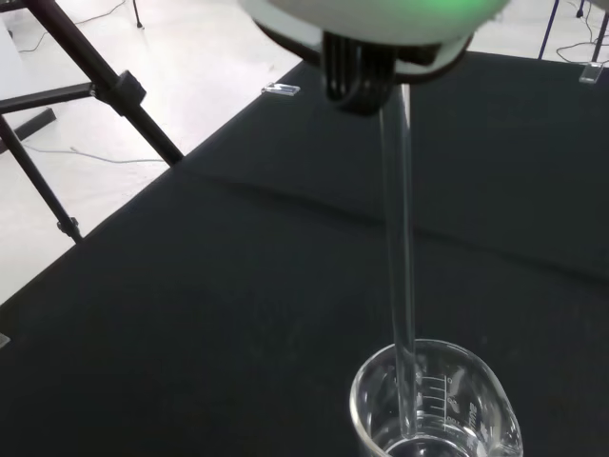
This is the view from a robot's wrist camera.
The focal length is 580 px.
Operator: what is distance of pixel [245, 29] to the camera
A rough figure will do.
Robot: 2636 millimeters, roughly.
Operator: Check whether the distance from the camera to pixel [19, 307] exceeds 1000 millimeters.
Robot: No
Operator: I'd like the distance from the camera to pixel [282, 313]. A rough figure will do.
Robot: Approximately 431 millimeters.
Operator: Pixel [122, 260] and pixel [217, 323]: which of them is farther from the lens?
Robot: That would be pixel [122, 260].
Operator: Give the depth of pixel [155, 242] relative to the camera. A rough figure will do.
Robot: About 515 millimeters.
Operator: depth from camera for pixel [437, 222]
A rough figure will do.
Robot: Estimated at 486 millimeters.
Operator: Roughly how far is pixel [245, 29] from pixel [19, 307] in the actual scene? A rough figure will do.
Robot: I'd say 2367 millimeters.
